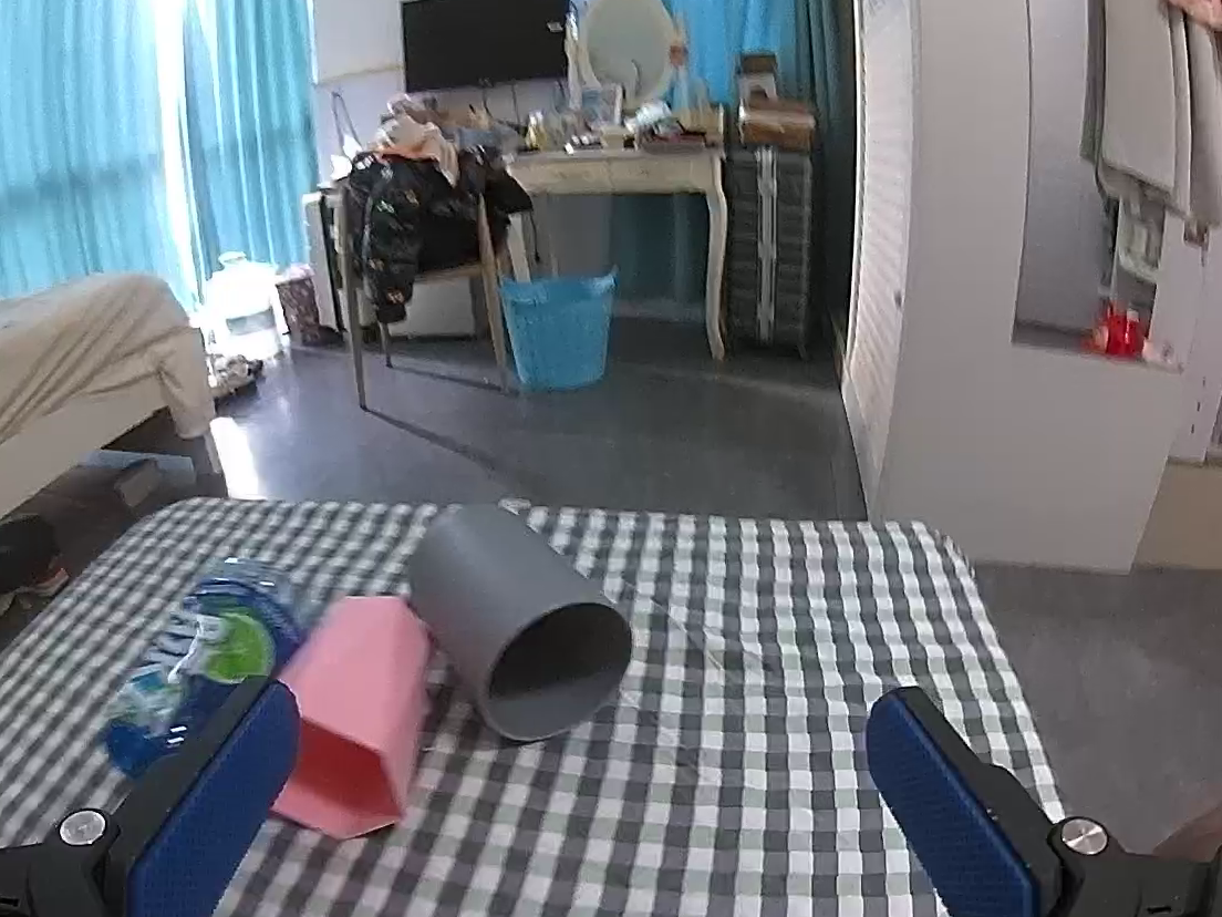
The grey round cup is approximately 63 millimetres in width.
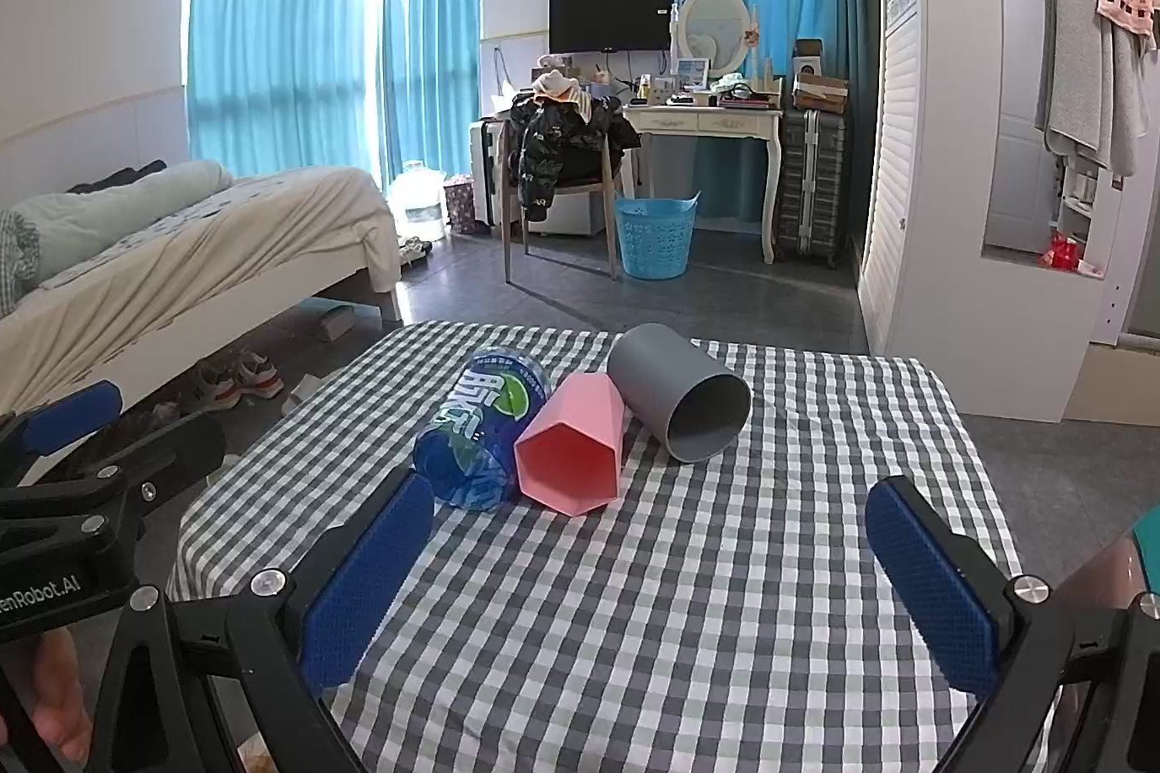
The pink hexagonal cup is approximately 62 millimetres in width.
